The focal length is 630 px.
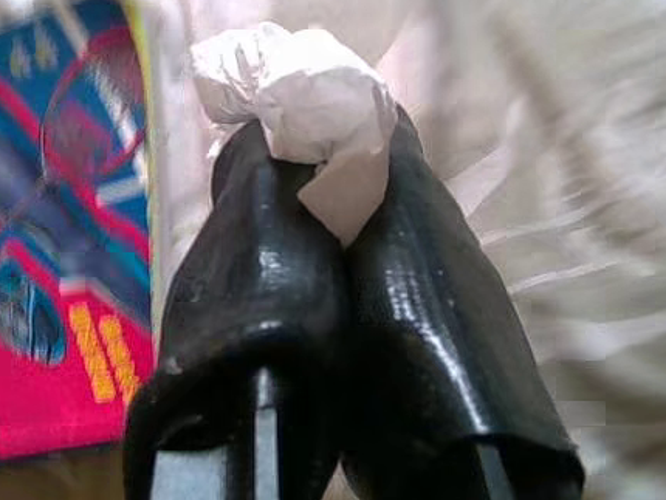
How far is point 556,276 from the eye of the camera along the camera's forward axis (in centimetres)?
16.9

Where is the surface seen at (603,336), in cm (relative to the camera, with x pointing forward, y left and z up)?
(16.6, -6.9, -2.2)

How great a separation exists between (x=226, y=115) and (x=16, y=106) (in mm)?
150

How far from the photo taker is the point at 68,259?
18.0 cm

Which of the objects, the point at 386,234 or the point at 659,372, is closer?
the point at 386,234

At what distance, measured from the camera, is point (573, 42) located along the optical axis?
187 mm

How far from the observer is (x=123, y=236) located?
0.179m

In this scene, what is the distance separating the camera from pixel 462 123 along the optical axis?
185 millimetres

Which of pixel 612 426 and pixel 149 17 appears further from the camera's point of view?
pixel 149 17

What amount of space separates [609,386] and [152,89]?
0.157 m

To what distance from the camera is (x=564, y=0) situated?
19.2cm

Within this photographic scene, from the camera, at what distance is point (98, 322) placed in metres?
0.173

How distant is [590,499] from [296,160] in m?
0.145

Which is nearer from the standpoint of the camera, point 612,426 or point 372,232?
point 372,232

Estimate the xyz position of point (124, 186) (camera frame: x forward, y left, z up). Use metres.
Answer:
(0.183, 0.062, 0.019)

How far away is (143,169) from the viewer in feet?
0.601

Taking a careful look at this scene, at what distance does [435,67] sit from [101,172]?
109 millimetres

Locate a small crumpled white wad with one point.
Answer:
(293, 96)
